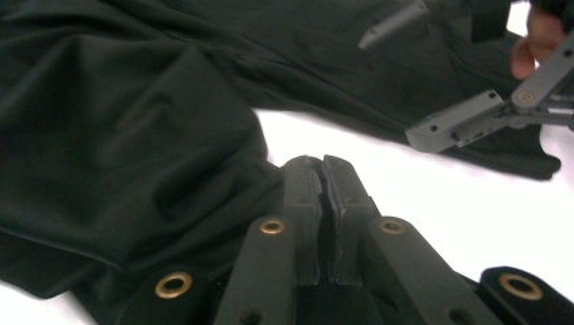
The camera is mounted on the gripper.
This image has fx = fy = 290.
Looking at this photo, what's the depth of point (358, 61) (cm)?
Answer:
Its depth is about 23.4 cm.
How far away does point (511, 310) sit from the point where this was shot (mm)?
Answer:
Its depth is about 50 mm.
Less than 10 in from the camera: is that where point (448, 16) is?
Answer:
yes
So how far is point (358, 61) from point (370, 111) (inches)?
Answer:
2.5 in
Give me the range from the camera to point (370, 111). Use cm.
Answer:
About 19.4 cm.
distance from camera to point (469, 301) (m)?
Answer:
That's 0.048 m.
